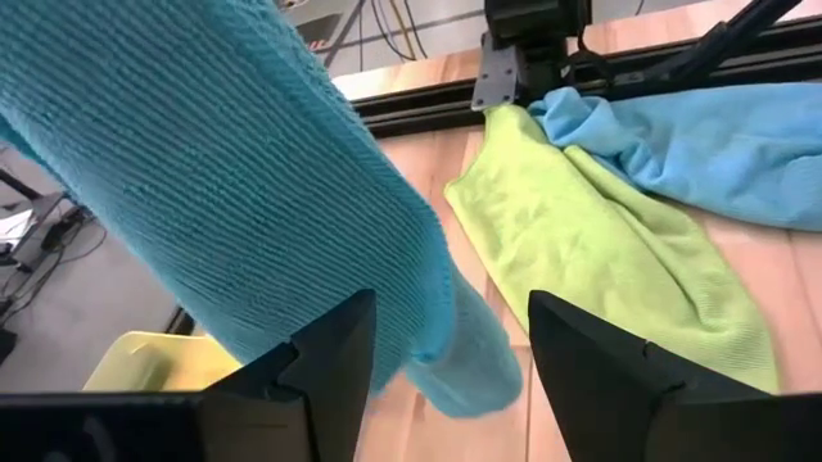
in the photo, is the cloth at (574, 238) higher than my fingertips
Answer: yes
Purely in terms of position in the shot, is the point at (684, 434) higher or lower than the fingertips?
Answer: lower
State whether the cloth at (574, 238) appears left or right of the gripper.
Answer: right
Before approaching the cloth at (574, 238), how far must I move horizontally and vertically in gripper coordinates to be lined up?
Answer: 125 mm to the right, then 67 mm down
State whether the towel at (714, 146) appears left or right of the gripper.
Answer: right
